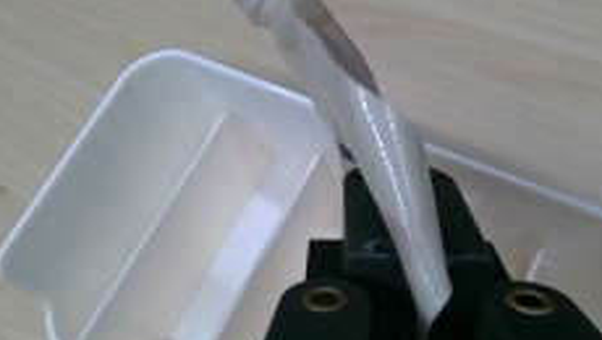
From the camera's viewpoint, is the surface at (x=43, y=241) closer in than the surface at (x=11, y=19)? Yes.
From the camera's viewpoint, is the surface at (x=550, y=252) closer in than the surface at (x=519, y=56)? Yes.
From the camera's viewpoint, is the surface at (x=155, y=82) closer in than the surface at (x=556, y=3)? Yes.
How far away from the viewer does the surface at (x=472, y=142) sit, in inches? 12.0 inches.
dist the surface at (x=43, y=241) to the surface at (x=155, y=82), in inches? 3.4 inches.
